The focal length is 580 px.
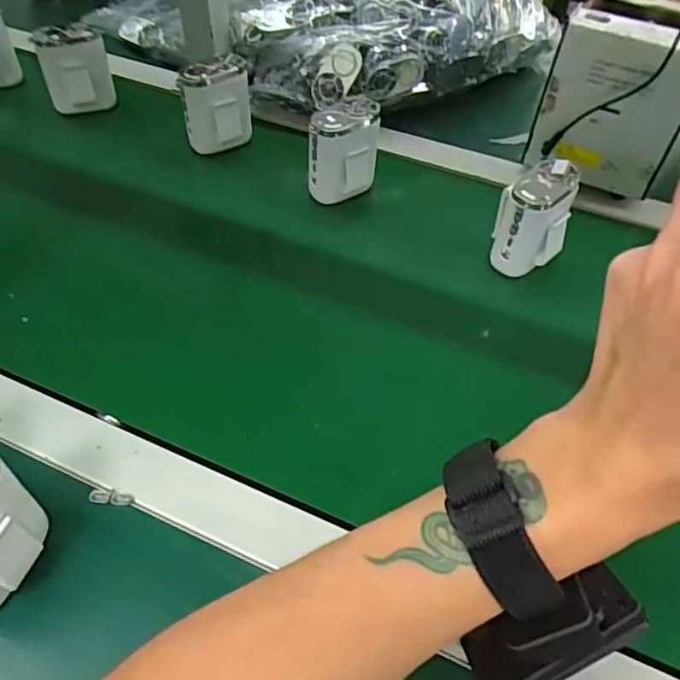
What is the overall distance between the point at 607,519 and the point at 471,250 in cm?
38.0

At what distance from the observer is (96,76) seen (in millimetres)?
632

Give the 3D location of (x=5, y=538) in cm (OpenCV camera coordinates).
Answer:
(-17.0, 10.1, 29.7)

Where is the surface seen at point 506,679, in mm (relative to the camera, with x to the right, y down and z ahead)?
(63, 130, 222)

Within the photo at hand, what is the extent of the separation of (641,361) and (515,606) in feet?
0.331

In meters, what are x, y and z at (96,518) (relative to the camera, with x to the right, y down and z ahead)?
(-0.148, 0.109, 0.354)

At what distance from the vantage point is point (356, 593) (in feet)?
0.703

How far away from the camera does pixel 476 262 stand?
1.768ft

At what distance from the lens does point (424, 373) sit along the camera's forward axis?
47.7 cm

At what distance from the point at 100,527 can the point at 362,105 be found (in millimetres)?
410

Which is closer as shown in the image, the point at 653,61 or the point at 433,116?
the point at 653,61

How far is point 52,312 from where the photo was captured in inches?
18.51

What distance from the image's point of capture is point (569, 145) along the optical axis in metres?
0.568

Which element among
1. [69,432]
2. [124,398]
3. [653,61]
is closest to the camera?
[69,432]

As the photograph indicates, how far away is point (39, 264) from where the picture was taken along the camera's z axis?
47.9 centimetres

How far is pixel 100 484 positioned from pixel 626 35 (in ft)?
1.770

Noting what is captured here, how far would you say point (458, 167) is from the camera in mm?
620

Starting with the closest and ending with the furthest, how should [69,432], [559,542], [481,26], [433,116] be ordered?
1. [559,542]
2. [69,432]
3. [481,26]
4. [433,116]

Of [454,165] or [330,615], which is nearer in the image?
[330,615]

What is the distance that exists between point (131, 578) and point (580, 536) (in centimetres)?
29.0

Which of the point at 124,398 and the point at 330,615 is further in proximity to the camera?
the point at 124,398

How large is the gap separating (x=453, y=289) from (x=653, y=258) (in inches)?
12.86

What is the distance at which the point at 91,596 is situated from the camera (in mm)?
359
